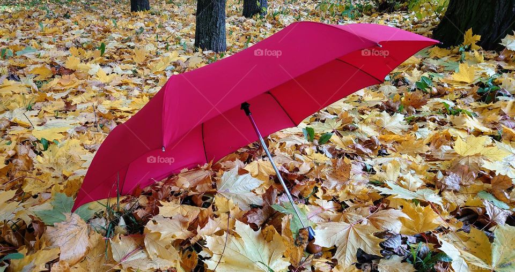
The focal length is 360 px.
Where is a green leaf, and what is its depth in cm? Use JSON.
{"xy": [62, 209], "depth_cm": 89.8}
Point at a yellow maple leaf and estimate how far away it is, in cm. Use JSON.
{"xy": [348, 240], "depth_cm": 77.2}
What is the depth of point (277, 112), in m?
1.10
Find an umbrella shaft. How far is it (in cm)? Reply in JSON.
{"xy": [276, 170], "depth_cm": 89.7}
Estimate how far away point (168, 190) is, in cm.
101.1
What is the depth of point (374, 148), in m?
1.21
